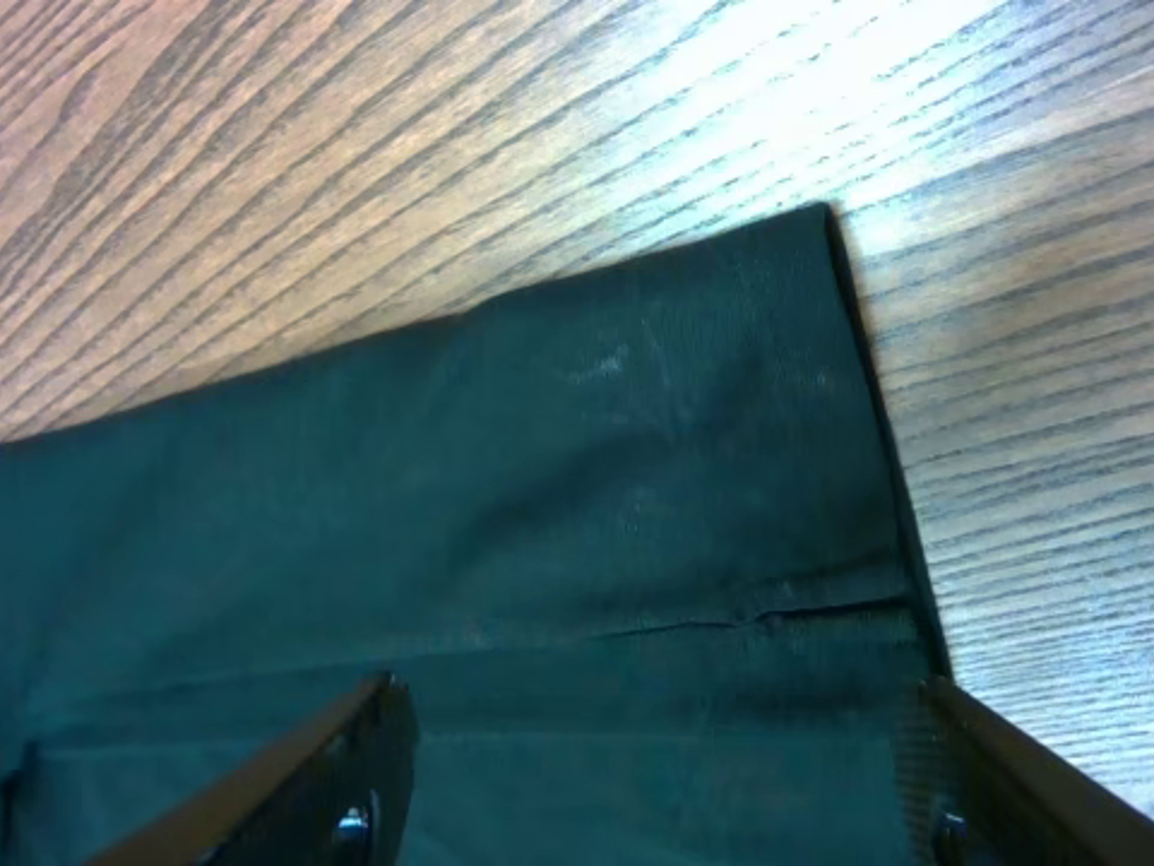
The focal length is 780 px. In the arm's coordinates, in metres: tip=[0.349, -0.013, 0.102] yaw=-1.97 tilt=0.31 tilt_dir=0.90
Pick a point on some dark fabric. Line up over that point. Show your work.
Dark fabric: at (549, 506)
Spot straight below the gripper: (783, 430)
Gap right in the image ≈ -0.065 m
Gap up in the image ≈ -0.032 m
Image right, in the arm's axes = (cos(yaw), sin(yaw)) = (cos(-1.97), sin(-1.97)) = (-0.389, -0.921)
Image up, in the arm's axes = (-sin(yaw), cos(yaw)) = (0.921, -0.389)
Move = gap right * image right + gap up * image up = -0.065 * (-0.389, -0.921) + (-0.032) * (0.921, -0.389) = (-0.004, 0.072) m
Target = tip + move = (0.349, -0.013) + (-0.004, 0.072) = (0.345, 0.059) m
Length of the move = sqrt((-0.004)^2 + 0.072^2) = 0.072 m
Lined up to begin with (within 0.02 m)? 0.072 >= 0.02, so no
